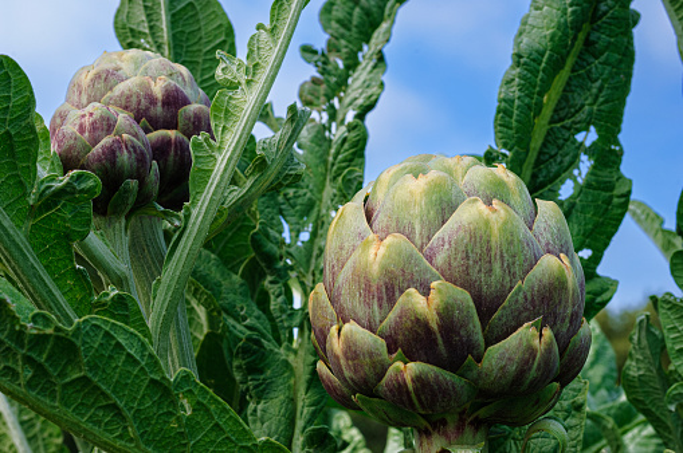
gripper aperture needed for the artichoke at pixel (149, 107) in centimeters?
I'd put it at 8.4 cm.

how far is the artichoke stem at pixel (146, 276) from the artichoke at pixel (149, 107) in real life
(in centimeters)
It's about 10.7 cm.

